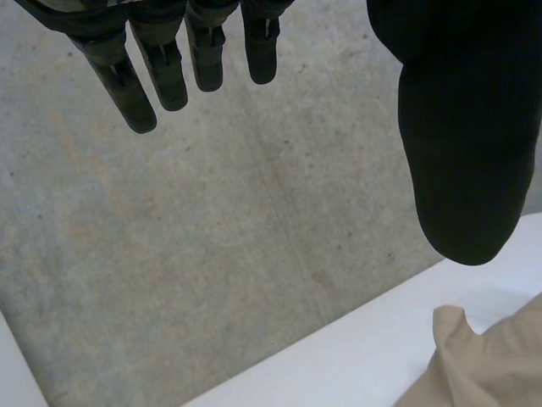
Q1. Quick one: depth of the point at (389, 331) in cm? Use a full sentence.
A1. The point at (389, 331) sits 68.2 centimetres from the camera.

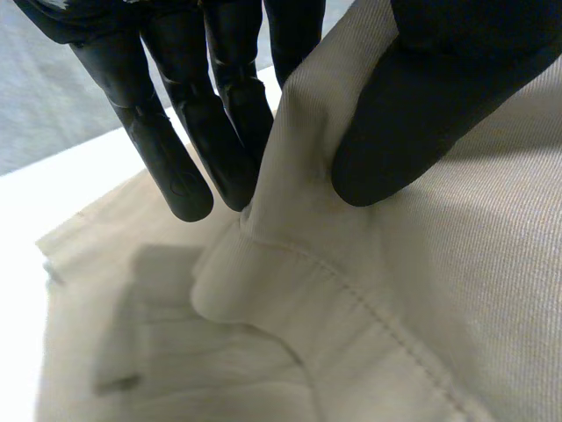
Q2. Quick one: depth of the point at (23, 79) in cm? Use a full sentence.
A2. The point at (23, 79) sits 49.3 centimetres from the camera.

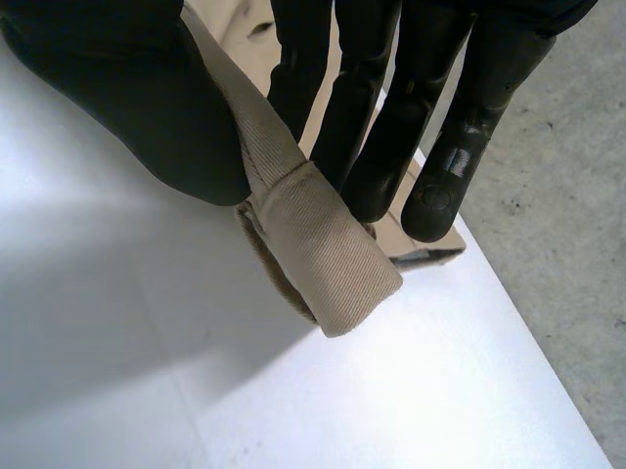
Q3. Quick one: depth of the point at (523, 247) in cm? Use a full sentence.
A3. The point at (523, 247) sits 56.4 centimetres from the camera.

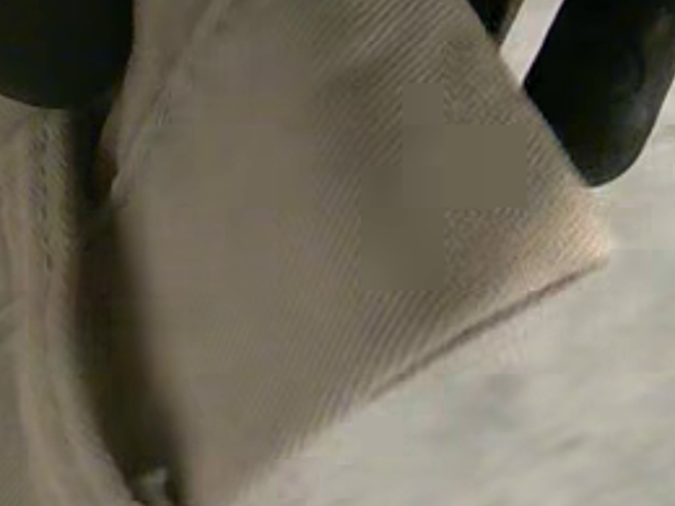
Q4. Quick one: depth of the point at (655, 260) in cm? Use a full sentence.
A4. The point at (655, 260) sits 56.8 centimetres from the camera.

